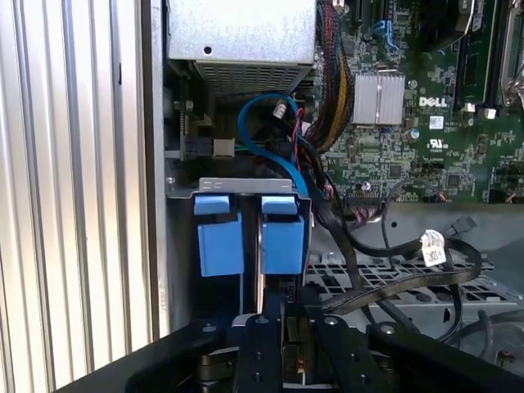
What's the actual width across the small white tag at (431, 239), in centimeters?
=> Around 1.3 cm.
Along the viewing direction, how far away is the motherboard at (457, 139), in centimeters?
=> Around 29.5 cm.
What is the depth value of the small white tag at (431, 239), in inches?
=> Around 7.6 in.
